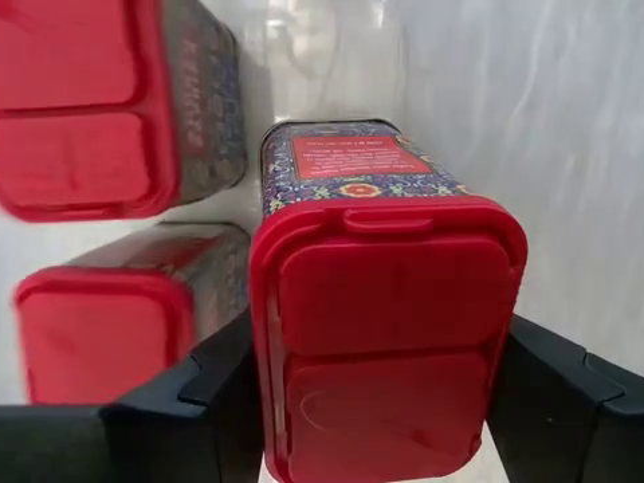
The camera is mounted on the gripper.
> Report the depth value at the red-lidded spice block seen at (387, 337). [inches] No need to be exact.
From the lens, the red-lidded spice block seen at (387, 337) is about 3in away.
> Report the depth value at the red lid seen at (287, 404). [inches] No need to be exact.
From the lens, the red lid seen at (287, 404) is about 3in away.
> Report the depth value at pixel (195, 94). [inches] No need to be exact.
From the lens, pixel (195, 94) is about 5in away.
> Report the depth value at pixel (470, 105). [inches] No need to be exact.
From the lens, pixel (470, 105) is about 7in away.
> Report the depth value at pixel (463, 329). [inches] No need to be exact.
From the lens, pixel (463, 329) is about 3in away.
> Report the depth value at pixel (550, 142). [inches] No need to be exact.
From the lens, pixel (550, 142) is about 7in away.
